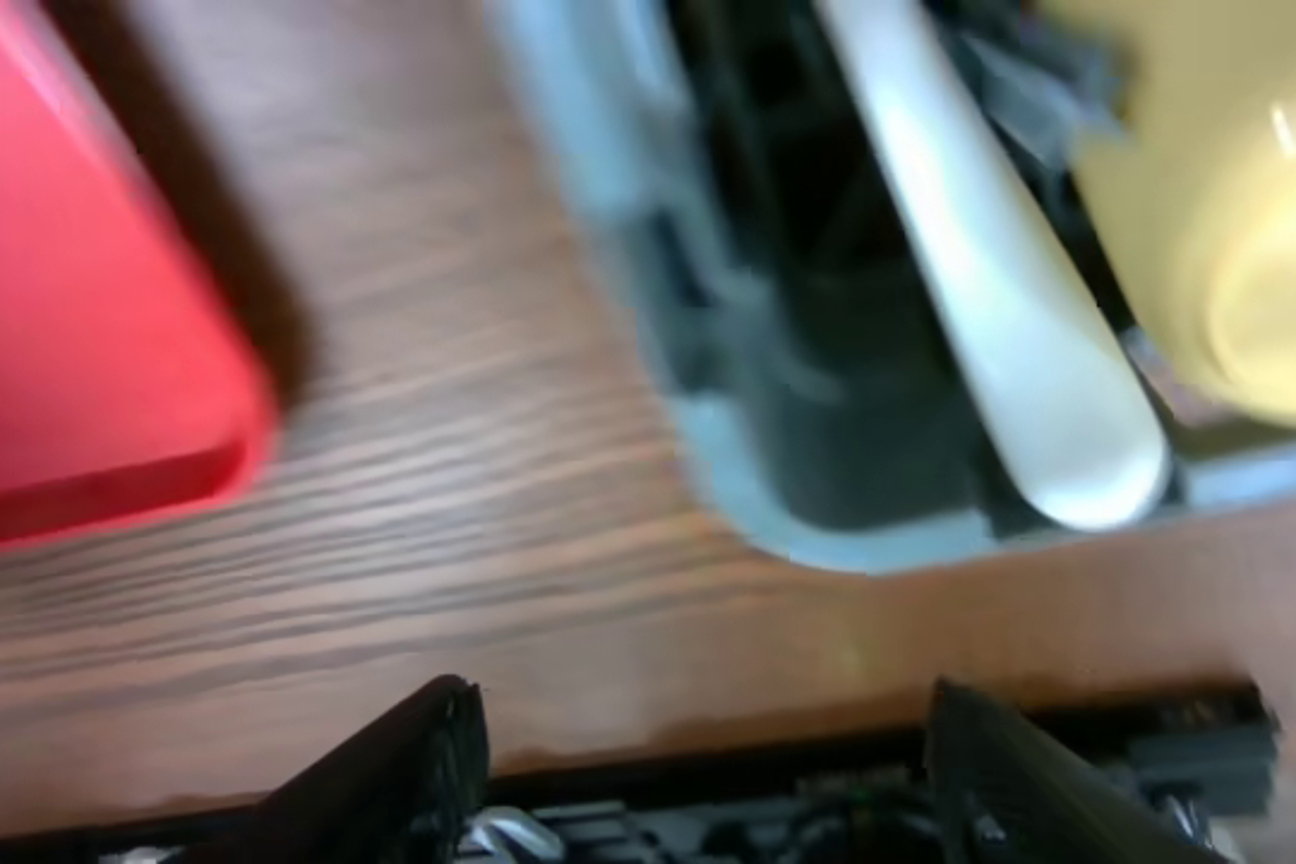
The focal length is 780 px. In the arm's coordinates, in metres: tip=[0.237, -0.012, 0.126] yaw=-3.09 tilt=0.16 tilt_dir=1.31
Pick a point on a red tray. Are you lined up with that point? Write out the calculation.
Red tray: pixel (106, 406)
Where the gripper would land: (717, 523)
Gap right in the picture ≈ -0.204 m
Gap up in the picture ≈ -0.051 m (as if seen from straight overhead; perspective puts the point's pixel above the landing spot)
Picture right, in the arm's axes = (cos(yaw), sin(yaw)) = (cos(-3.09), sin(-3.09)) = (-0.999, -0.052)
Picture up, in the arm's axes = (-sin(yaw), cos(yaw)) = (0.052, -0.999)
Move = gap right × picture right + gap up × picture up = -0.204 × (-0.999, -0.052) + (-0.051) × (0.052, -0.999) = (0.201, 0.062) m
Goal = tip + move = (0.237, -0.012) + (0.201, 0.062) = (0.438, 0.050) m
Distance to move = √(0.201² + 0.062²) = 0.210 m
Lined up (within 0.02 m)? 0.210 ≥ 0.02, so no
